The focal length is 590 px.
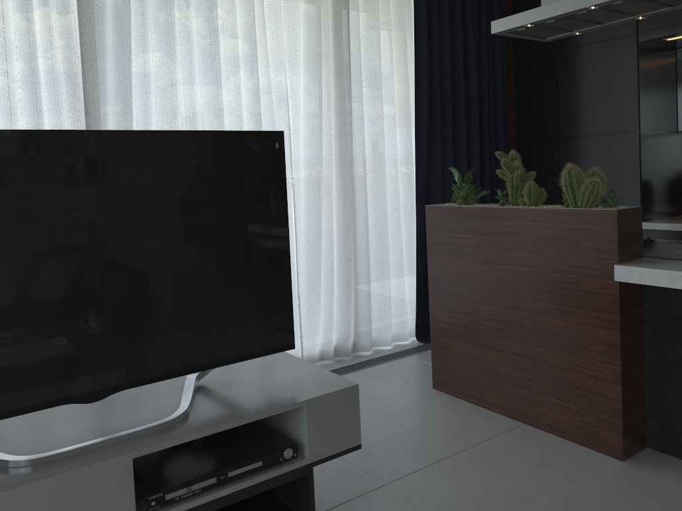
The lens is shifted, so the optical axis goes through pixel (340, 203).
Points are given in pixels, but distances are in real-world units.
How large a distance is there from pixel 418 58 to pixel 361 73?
0.43m

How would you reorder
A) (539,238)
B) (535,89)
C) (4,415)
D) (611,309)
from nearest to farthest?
1. (4,415)
2. (611,309)
3. (539,238)
4. (535,89)

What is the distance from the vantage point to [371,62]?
3.73 m

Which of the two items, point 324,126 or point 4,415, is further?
point 324,126

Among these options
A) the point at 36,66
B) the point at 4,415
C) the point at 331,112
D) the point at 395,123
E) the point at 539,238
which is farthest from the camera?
the point at 395,123

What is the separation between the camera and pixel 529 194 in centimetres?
256

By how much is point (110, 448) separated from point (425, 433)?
1.52 m

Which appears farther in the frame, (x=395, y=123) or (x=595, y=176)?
(x=395, y=123)

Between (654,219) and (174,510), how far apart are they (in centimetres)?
338

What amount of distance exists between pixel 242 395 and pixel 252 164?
2.27 ft

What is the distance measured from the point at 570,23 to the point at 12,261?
2.52m

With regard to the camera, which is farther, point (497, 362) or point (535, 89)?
point (535, 89)

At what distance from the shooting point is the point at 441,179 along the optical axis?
400 cm

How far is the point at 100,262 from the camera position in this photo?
155 cm

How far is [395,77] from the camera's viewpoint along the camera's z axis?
12.8 ft

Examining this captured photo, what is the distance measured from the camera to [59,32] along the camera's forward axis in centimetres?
274

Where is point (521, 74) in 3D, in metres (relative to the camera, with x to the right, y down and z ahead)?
(1.32, -0.94, 4.32)

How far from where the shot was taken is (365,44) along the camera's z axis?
147 inches

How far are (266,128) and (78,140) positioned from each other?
6.08 ft

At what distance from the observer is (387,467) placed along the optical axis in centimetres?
228

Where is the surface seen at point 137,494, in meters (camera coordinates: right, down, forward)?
(-0.52, 0.74, 1.50)

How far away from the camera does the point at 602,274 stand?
226 cm

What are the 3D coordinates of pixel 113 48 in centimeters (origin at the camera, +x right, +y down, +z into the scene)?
(-111, -75, 286)
